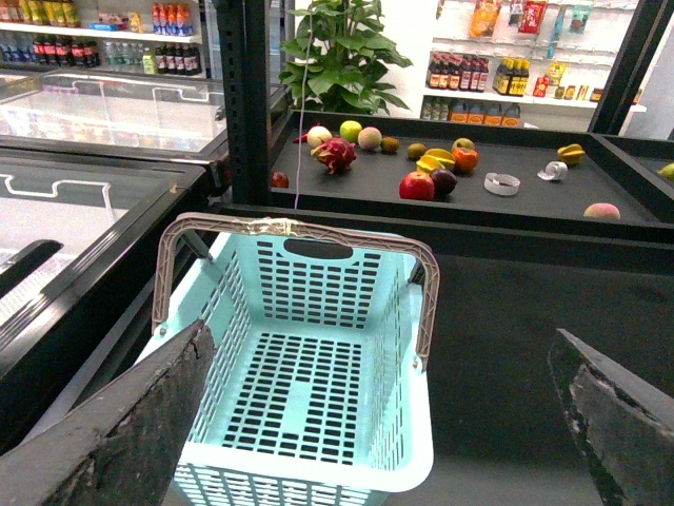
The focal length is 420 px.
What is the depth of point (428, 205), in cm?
103.2
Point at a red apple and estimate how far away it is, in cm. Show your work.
Pixel: (417, 187)
Edges: (400, 184), (434, 186)
Size in the image = sqrt((434 - 400)^2 + (186 - 184)^2) = 34 px
Real size: about 9.2 cm
Depth = focal length * real size / size in the image = 420 * 9.2 / 34 = 113.6 cm
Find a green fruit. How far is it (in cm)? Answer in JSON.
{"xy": [415, 150], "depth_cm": 146.1}
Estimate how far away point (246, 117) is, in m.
0.868
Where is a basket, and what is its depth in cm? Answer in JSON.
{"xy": [314, 413], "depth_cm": 59.9}
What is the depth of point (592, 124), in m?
1.968
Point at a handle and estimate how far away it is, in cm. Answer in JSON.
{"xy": [286, 227], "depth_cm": 41.2}
